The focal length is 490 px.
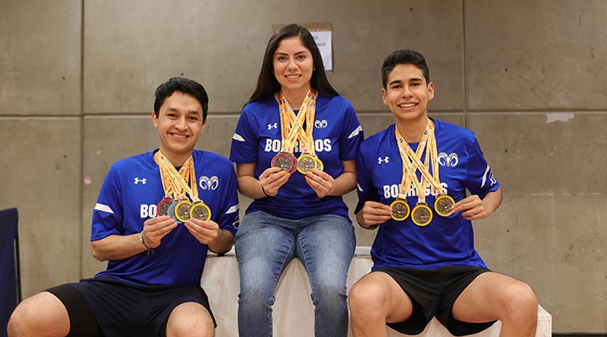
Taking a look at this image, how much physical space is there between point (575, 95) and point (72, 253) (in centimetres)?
428

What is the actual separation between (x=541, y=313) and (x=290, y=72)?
1733 millimetres

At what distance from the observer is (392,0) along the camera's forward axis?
3904 mm

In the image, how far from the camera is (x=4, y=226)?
3349 millimetres

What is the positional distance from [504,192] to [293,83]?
219 cm

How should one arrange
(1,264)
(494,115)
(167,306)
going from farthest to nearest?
(494,115), (1,264), (167,306)

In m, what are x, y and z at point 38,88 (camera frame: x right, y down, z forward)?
(-2.19, -0.66, 4.03)

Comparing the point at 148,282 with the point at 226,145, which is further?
the point at 226,145

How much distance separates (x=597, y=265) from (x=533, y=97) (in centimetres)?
143

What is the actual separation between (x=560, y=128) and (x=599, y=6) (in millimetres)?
994

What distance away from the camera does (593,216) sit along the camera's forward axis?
3.93 m

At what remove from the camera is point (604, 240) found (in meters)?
3.94

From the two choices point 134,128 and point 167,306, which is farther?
point 134,128

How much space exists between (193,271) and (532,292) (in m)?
1.62

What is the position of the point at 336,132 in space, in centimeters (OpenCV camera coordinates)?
(18, -20, 271)

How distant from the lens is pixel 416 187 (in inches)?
99.1

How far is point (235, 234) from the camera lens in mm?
2652

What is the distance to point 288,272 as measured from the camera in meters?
2.61

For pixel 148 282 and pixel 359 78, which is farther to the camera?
pixel 359 78

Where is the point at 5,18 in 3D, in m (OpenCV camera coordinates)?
(-2.46, -1.24, 4.03)

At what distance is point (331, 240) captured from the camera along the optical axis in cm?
250

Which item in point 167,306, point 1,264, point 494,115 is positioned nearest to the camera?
point 167,306

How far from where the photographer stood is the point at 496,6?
389 cm
